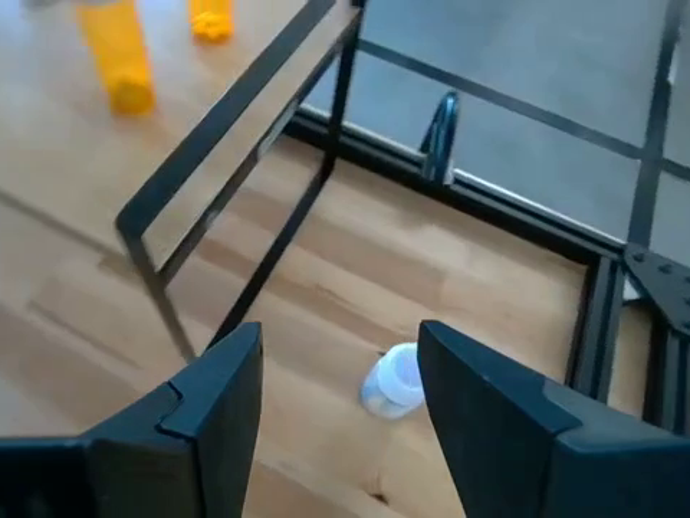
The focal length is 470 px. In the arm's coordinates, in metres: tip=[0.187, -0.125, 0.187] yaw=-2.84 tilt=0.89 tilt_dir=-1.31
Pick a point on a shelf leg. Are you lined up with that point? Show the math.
Shelf leg: pixel (265, 274)
Where the gripper would land if lowered vertically: (305, 456)
Error right in the image: about -0.030 m
Error up in the image: about 0.125 m
Image right, in the arm's axes = (cos(yaw), sin(yaw)) = (cos(-2.84), sin(-2.84)) = (-0.955, -0.297)
Image up, in the arm's axes = (-sin(yaw), cos(yaw)) = (0.297, -0.955)
Move = error right * image right + error up * image up = -0.030 * (-0.955, -0.297) + 0.125 * (0.297, -0.955) = (0.066, -0.110) m
New position = tip + move = (0.187, -0.125) + (0.066, -0.110) = (0.253, -0.235) m
Length of the move = sqrt(0.066^2 + (-0.110)^2) = 0.128 m
Lined up (within 0.02 m)? 0.128 >= 0.02, so no
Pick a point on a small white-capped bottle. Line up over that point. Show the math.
Small white-capped bottle: pixel (393, 384)
Where the gripper would land if lowered vertically: (305, 456)
Error right in the image: about 0.045 m
Error up in the image: about 0.031 m
Image right, in the arm's axes = (cos(yaw), sin(yaw)) = (cos(-2.84), sin(-2.84)) = (-0.955, -0.297)
Image up, in the arm's axes = (-sin(yaw), cos(yaw)) = (0.297, -0.955)
Move = error right * image right + error up * image up = 0.045 * (-0.955, -0.297) + 0.031 * (0.297, -0.955) = (-0.034, -0.043) m
New position = tip + move = (0.187, -0.125) + (-0.034, -0.043) = (0.153, -0.168) m
Length of the move = sqrt((-0.034)^2 + (-0.043)^2) = 0.055 m
Lined up before moving (within 0.02 m)? 0.055 >= 0.02, so no
